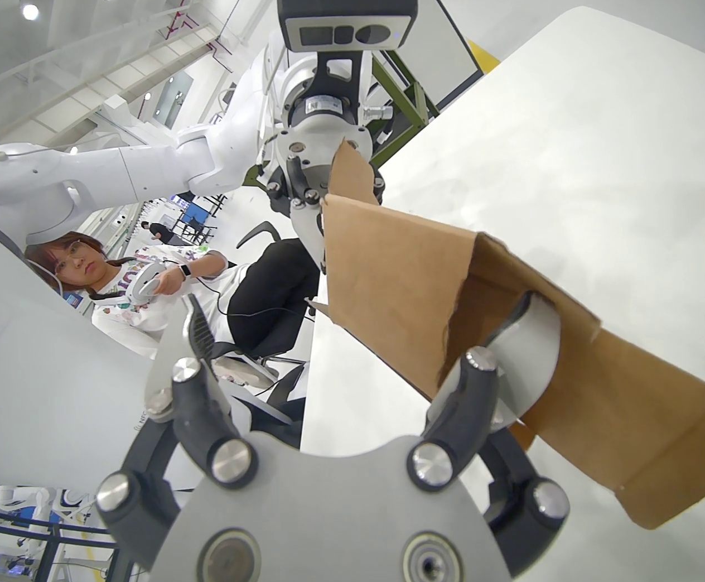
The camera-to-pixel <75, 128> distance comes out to 362.3 centimetres.
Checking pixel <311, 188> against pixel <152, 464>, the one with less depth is pixel <152, 464>.
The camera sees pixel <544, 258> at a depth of 25.4 centimetres.
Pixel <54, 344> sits 29.5 centimetres from the camera.
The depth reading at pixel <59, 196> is 34.7 centimetres.
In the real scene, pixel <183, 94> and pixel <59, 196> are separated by 646.6 centimetres, point to point.
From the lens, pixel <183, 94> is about 471.7 centimetres away.
